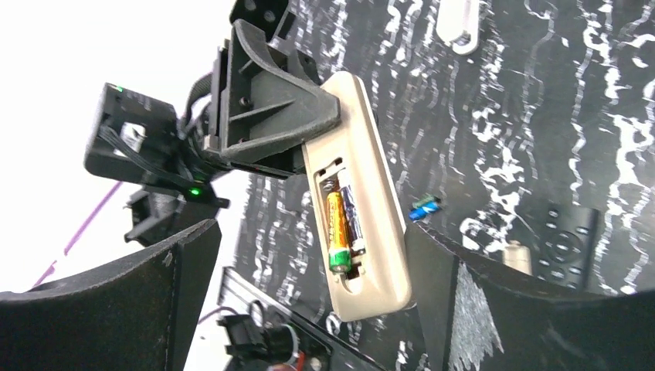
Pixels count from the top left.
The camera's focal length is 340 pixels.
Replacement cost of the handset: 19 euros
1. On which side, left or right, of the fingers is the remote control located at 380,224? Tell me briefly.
To line up with the remote control located at 380,224, the gripper must shift right.
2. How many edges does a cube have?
A cube has twelve edges.
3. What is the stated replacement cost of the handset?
The stated replacement cost of the handset is 19 euros.
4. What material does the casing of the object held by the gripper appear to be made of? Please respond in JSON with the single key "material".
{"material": "plastic"}
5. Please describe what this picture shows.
A black gripper holds a beige remote control with its battery compartment open above a dark, white-veined surface on which several other small items lie.
